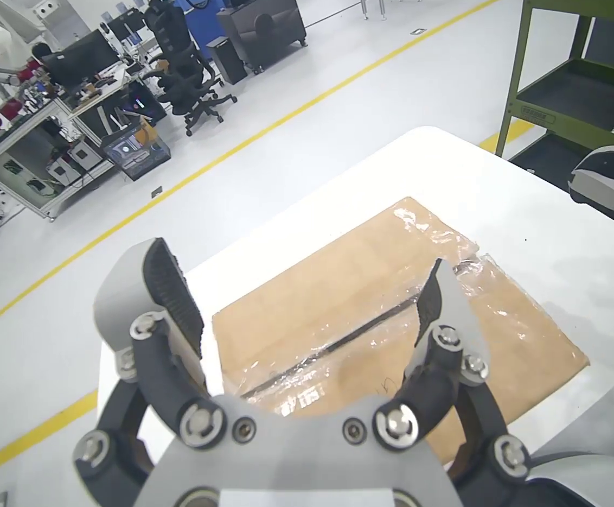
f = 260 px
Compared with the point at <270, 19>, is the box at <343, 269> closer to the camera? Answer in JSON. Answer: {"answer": true}
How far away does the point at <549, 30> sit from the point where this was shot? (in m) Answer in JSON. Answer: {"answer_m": 1.772}
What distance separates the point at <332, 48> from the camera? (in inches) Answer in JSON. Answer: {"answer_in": 112.9}
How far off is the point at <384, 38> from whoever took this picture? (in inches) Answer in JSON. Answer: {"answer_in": 101.7}
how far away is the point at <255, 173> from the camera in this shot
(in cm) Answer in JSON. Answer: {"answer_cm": 194.8}
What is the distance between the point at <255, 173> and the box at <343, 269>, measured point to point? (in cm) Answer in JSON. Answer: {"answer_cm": 179.3}
